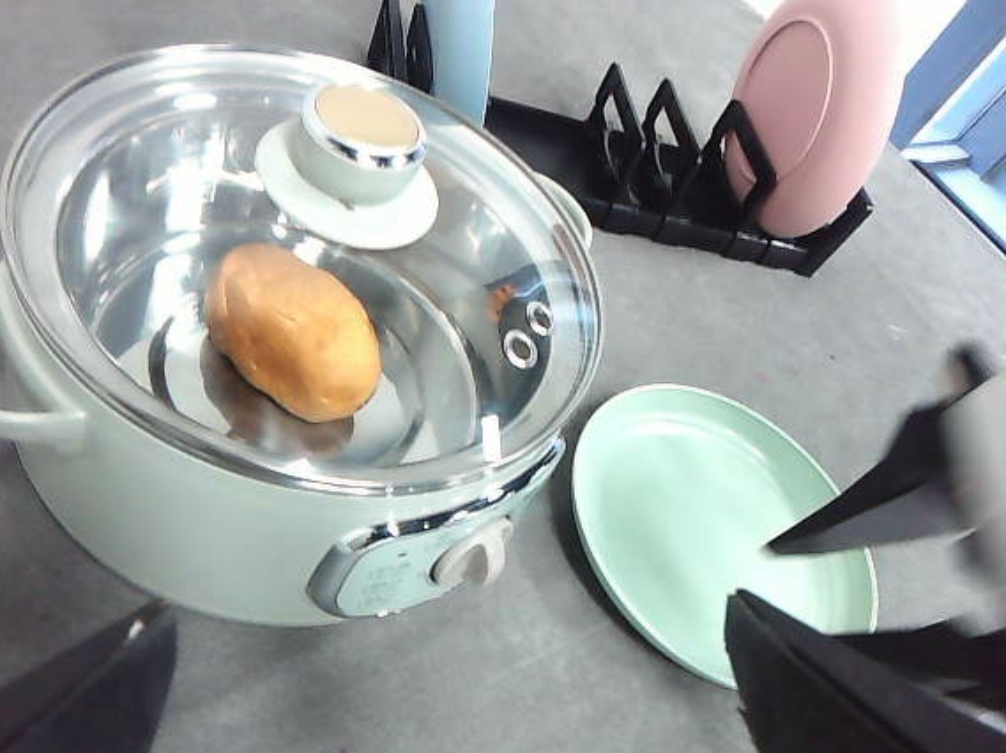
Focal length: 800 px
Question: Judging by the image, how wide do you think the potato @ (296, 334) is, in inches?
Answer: 2.5

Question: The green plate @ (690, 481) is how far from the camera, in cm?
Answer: 52.7

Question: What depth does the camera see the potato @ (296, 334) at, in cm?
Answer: 35.4

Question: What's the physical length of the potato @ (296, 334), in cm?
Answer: 8.8

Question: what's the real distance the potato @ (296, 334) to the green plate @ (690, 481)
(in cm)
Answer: 29.2

